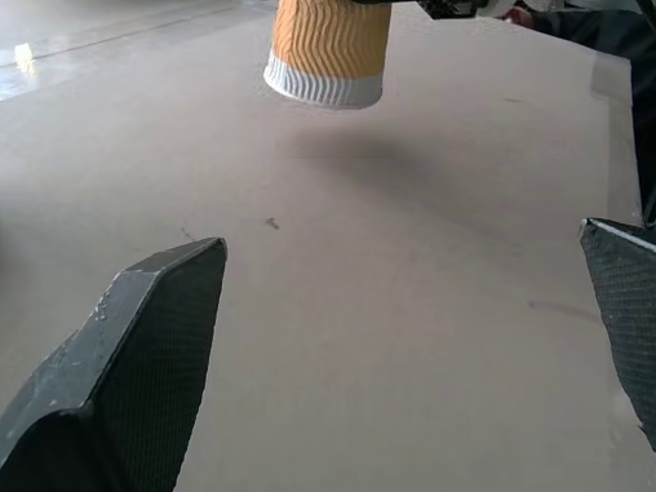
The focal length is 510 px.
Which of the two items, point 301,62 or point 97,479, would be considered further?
point 301,62

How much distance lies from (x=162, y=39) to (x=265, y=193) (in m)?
0.216

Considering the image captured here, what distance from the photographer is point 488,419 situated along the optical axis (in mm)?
175

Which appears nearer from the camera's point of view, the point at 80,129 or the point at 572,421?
the point at 572,421

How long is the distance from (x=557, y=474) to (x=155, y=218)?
185mm

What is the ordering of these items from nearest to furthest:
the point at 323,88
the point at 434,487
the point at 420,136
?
the point at 434,487
the point at 323,88
the point at 420,136

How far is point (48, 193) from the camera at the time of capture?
0.760 ft

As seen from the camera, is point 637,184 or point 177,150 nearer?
point 177,150

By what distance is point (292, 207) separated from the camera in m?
0.253

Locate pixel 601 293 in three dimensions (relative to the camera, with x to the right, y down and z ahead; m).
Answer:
(0.051, 0.009, 0.093)

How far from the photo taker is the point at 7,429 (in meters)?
0.058

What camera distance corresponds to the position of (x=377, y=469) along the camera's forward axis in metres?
0.156

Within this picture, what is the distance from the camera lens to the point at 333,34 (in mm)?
259

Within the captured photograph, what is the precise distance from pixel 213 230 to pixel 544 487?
16.0 centimetres

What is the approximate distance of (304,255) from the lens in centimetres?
22.6

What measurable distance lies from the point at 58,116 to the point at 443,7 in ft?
0.705

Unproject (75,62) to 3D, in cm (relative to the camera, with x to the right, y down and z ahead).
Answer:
(-16.6, -12.1, 33.9)

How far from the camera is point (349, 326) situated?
19.9 cm

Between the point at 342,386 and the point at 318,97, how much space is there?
16.2 cm

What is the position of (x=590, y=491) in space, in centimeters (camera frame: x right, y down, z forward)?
(8.3, 7.8, 15.9)

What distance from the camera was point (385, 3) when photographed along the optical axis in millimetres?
253

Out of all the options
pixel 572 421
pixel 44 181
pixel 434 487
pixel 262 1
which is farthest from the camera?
pixel 262 1

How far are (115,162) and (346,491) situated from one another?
191mm
